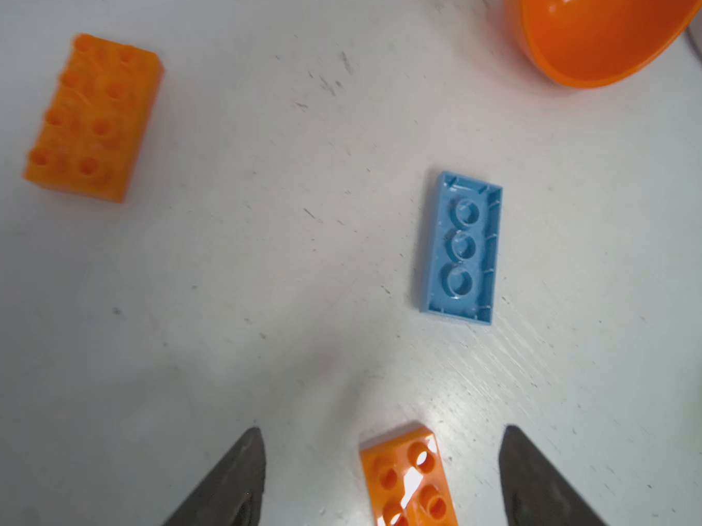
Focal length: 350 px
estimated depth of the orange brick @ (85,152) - 13.7 centimetres
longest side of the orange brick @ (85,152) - 6.2 centimetres
